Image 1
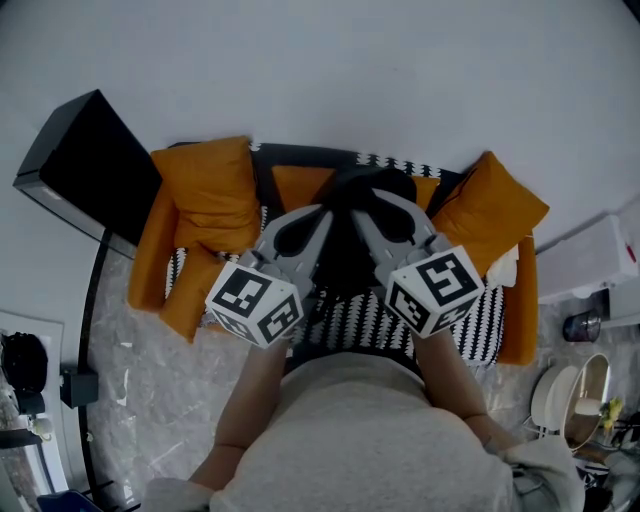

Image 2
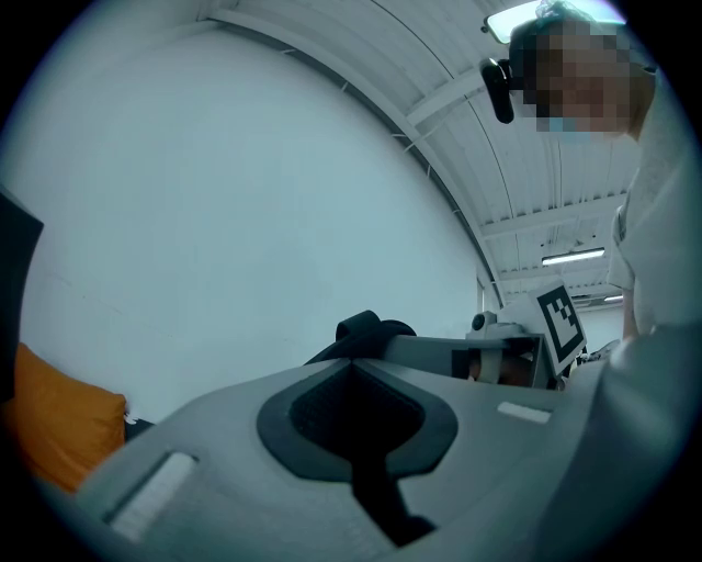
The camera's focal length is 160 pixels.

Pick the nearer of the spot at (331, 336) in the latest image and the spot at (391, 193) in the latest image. The spot at (331, 336) in the latest image sits closer.
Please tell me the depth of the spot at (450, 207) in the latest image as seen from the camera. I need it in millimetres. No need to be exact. Approximately 1809 mm.
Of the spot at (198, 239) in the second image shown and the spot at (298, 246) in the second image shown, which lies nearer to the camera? The spot at (198, 239) in the second image shown is closer.
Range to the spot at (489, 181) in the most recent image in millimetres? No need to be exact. About 1404 mm from the camera.
